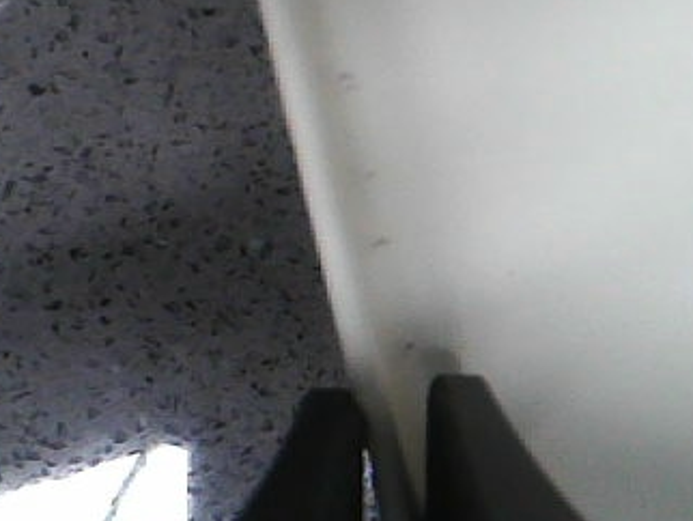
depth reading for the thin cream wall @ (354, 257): 12 cm
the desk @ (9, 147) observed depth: 21 cm
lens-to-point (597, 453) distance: 13 cm
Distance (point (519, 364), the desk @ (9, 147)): 13 cm
